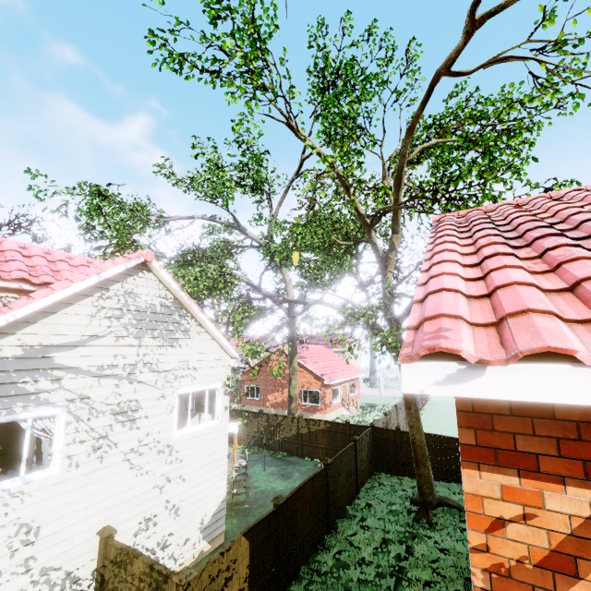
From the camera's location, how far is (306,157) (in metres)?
21.2

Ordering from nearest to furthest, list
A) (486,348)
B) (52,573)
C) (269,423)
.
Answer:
1. (486,348)
2. (52,573)
3. (269,423)

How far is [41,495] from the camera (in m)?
6.30

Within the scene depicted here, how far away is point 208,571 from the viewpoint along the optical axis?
243 inches

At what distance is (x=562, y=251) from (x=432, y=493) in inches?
496

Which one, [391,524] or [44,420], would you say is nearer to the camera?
[44,420]

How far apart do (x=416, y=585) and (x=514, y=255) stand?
408 inches

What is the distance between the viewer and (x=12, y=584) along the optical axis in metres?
5.81

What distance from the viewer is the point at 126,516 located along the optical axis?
25.4ft

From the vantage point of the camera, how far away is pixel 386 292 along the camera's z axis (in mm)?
13375

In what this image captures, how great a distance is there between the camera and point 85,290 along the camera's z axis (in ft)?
24.3

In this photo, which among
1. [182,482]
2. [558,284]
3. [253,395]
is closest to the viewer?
[558,284]

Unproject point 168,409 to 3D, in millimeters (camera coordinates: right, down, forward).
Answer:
(-3914, 3516, 9109)

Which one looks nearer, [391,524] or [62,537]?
[62,537]

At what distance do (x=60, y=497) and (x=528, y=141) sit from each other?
18.3 metres

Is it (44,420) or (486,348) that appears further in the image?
(44,420)

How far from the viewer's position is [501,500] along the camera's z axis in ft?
7.29

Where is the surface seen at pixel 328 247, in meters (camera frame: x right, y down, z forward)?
(1.76, -2.60, 15.87)

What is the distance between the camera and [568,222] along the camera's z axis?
3.99m

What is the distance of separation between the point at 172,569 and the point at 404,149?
50.3 feet

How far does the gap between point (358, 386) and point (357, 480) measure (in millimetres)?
22287

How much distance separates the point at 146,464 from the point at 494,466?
9.06 metres

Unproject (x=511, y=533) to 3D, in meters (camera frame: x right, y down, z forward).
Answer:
(1.58, 1.74, 2.17)
